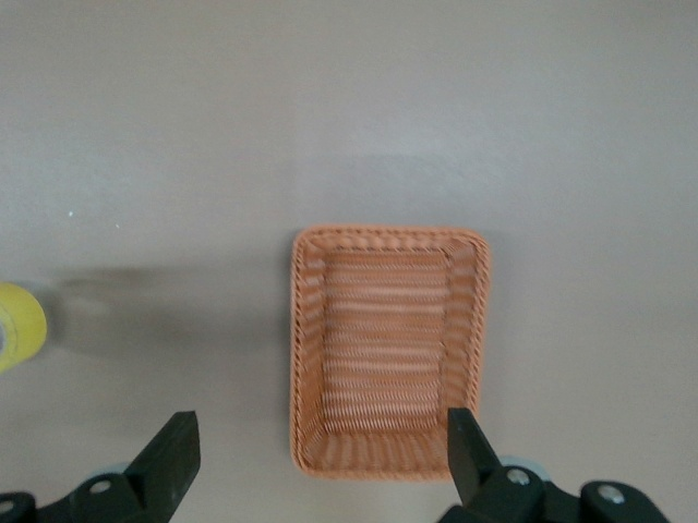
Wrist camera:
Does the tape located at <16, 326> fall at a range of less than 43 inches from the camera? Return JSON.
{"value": true}
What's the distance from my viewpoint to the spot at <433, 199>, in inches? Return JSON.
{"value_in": 22.6}
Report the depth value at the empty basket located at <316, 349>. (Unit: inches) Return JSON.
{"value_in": 23.1}
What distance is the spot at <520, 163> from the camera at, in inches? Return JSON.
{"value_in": 22.2}
